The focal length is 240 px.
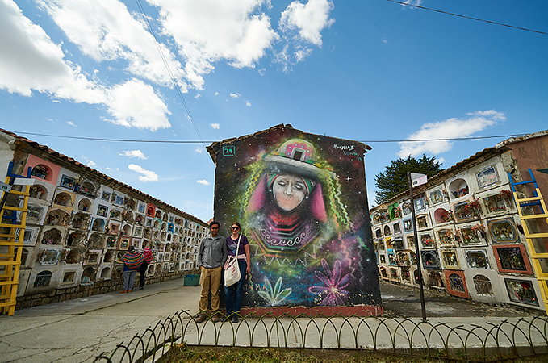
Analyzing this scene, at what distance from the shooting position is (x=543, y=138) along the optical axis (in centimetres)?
632

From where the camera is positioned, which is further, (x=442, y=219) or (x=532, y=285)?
(x=442, y=219)

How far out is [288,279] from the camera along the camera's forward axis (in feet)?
17.3

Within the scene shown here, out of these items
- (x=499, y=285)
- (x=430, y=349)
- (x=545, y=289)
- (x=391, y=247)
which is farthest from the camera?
(x=391, y=247)

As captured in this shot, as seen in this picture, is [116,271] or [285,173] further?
[116,271]

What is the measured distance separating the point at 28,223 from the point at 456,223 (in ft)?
42.1

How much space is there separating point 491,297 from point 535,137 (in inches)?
181

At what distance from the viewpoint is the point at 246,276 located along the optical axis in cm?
521

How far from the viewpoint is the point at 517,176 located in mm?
6219

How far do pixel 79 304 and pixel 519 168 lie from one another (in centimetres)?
1229

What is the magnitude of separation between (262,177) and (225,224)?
1.45 metres

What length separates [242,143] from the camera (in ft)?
20.4

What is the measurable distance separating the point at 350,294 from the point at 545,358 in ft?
9.32

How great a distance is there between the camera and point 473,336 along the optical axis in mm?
3811

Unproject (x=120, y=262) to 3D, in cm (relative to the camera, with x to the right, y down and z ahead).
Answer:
(-607, 321, 938)

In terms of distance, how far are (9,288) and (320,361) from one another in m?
6.54

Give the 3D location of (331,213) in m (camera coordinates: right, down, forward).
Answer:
(1.39, 0.77, 5.76)

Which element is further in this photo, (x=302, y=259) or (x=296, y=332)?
(x=302, y=259)

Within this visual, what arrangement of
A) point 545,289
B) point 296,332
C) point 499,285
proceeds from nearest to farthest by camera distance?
1. point 296,332
2. point 545,289
3. point 499,285

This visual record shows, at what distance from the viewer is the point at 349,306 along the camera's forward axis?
5.15 metres

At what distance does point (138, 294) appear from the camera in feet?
27.0

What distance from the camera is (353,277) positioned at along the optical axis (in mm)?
5344

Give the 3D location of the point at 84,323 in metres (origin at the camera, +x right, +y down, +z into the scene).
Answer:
(-3.56, 2.67, 4.45)
